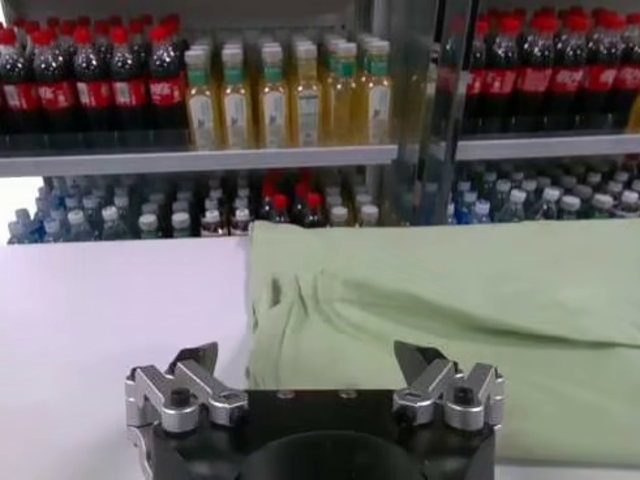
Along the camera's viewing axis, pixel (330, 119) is 0.90 meters out.
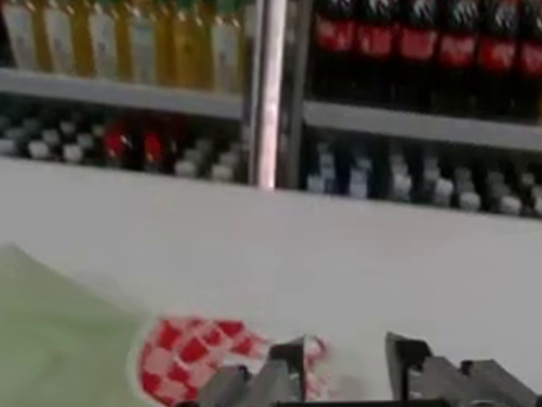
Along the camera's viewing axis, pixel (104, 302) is 0.35 meters out.
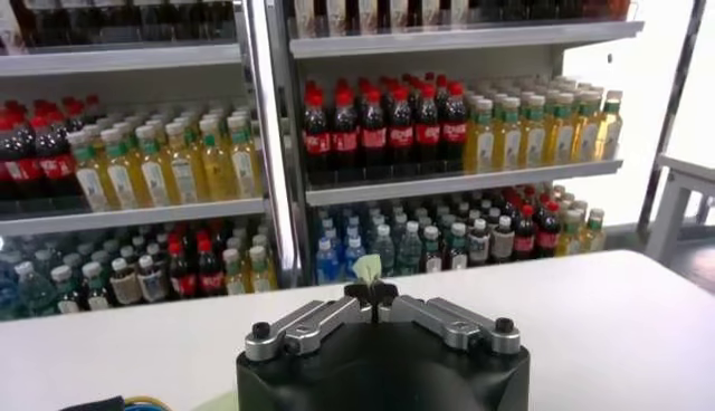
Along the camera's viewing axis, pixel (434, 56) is 1.20 meters out.
